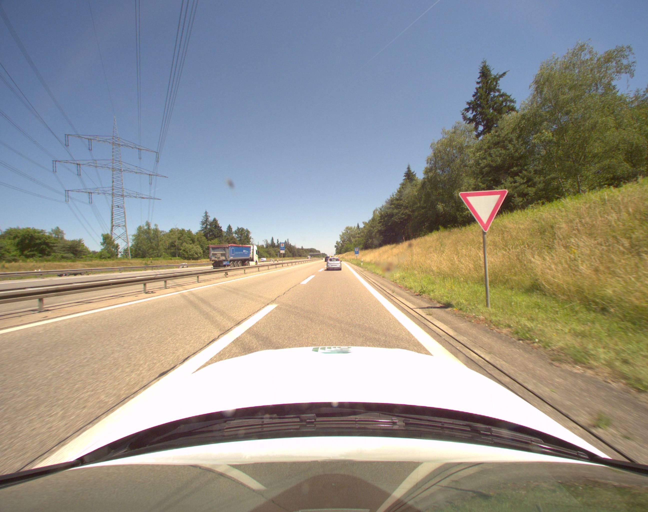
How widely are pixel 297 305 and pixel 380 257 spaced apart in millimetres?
25003

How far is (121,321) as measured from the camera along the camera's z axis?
628 cm

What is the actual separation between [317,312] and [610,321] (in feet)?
19.1

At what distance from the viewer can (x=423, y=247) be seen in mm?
22071

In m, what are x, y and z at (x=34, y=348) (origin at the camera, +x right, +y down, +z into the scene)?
(-5.41, 1.71, 4.46)

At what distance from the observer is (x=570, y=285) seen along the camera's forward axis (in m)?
5.69

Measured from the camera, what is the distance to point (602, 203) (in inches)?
351

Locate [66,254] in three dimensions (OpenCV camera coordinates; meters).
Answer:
(-72.20, 0.05, 66.90)

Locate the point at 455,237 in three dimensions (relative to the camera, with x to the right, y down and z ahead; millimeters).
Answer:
(9684, -1285, 18459)

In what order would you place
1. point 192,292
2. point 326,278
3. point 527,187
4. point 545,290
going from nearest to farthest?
point 545,290
point 192,292
point 326,278
point 527,187

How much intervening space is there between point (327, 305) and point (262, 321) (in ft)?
7.82

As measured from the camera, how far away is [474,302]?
6.52m

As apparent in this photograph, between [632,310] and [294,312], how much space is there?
22.3ft

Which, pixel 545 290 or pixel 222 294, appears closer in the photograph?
pixel 545 290

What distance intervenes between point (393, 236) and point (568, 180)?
42842 mm

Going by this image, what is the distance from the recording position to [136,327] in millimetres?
5693

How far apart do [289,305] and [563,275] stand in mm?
7419

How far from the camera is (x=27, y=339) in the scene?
4965 mm

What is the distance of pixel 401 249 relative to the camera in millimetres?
28220

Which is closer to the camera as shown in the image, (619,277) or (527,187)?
(619,277)

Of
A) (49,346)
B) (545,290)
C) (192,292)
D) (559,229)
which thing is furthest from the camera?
(192,292)

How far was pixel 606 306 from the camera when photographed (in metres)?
4.78
